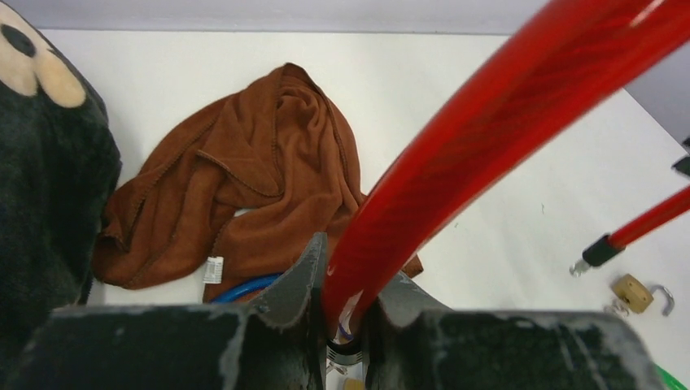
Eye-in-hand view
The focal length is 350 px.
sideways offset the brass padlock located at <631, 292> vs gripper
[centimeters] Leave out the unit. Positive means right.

32.9

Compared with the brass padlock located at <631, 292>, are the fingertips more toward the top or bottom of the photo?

top

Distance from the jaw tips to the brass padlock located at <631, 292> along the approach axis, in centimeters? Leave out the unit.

8.8

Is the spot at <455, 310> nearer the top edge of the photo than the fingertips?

no

